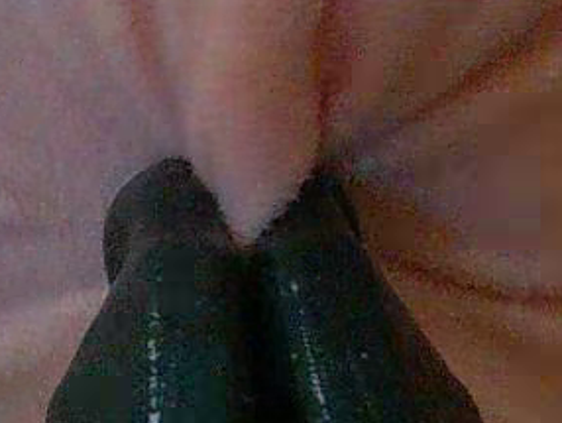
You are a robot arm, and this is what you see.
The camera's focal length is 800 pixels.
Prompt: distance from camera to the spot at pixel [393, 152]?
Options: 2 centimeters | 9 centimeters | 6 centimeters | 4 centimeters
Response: 9 centimeters

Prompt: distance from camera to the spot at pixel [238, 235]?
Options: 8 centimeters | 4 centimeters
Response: 8 centimeters

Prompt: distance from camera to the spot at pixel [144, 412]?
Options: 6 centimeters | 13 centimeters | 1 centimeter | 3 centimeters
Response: 6 centimeters

